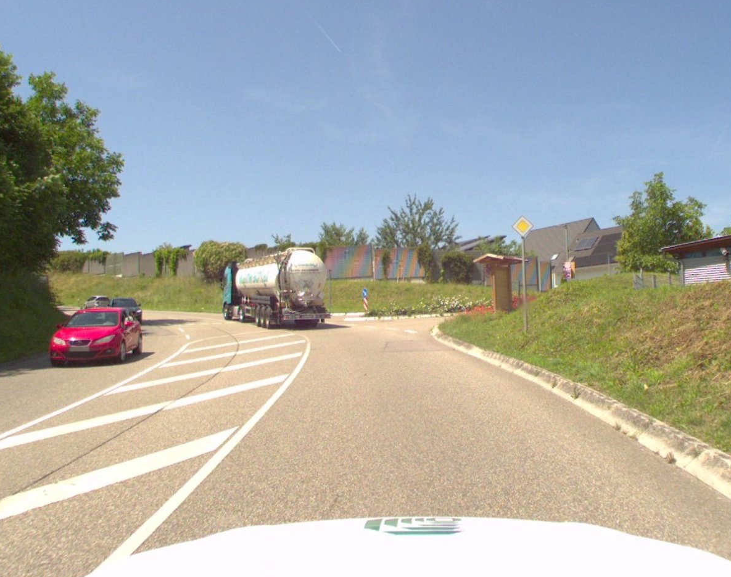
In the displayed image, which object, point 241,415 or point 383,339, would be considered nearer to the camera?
point 241,415

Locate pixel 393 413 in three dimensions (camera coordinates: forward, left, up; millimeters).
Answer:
(7598, -379, -1567)

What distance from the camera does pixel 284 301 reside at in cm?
2806

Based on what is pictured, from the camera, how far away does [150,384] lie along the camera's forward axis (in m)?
11.4

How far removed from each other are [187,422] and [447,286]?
44702mm

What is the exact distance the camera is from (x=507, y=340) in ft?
48.0

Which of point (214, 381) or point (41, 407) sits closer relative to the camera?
point (41, 407)

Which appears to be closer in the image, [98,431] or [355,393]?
[98,431]

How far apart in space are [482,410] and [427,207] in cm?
5114

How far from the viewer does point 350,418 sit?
7.26 m

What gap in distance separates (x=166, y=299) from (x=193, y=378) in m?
60.5

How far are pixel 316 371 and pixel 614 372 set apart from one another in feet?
19.3

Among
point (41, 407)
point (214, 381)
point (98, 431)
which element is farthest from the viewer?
point (214, 381)

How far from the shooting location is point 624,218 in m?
33.6

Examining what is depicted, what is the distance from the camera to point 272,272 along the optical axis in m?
29.0

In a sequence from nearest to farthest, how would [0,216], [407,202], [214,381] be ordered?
[214,381] → [0,216] → [407,202]

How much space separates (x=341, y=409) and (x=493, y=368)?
4451mm

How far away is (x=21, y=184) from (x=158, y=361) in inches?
611

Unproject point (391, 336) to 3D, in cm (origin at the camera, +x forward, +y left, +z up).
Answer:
(2068, -96, -165)

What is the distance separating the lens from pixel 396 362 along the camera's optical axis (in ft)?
43.1

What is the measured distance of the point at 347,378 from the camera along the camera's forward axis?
35.9 ft

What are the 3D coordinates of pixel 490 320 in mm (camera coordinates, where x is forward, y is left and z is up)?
(22621, -4857, -1193)

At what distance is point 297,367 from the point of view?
513 inches
